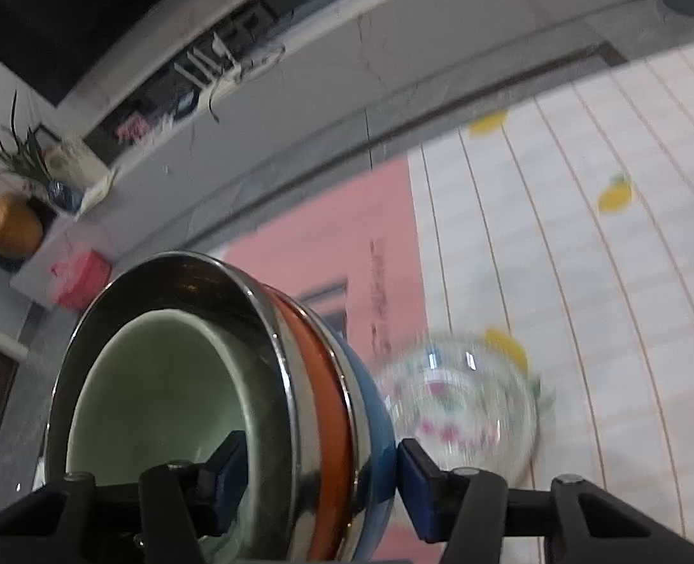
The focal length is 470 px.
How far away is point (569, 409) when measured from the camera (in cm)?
30.7

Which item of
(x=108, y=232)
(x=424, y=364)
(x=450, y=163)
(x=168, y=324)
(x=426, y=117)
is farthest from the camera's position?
(x=108, y=232)

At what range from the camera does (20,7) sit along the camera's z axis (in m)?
1.227

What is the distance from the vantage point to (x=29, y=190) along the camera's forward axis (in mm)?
1962

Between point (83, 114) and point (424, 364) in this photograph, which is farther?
point (83, 114)

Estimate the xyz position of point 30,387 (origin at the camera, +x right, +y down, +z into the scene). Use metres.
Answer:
(-1.629, 0.506, 2.018)

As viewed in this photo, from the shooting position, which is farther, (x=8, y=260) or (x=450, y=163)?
(x=8, y=260)

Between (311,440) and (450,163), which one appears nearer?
(311,440)

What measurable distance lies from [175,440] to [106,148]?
2149 millimetres

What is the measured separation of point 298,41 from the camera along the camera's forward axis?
1409 millimetres

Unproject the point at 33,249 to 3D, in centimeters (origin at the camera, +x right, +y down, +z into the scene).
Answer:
(-160.4, -21.2, 207.4)

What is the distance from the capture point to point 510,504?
8.4 centimetres

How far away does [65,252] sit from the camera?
6.588 ft

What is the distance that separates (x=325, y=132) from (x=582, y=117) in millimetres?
1248

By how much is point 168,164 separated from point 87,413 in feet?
5.663

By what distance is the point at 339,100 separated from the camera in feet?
4.983

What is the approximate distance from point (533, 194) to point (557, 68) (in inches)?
38.92

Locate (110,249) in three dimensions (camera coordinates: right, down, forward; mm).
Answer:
(-1084, -173, 2009)

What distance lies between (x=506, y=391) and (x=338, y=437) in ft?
0.841

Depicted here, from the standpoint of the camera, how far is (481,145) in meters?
0.510

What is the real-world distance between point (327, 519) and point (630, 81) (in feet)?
1.800

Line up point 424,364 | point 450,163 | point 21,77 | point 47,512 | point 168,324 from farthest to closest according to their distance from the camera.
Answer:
point 21,77 → point 450,163 → point 424,364 → point 168,324 → point 47,512

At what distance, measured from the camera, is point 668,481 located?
237mm
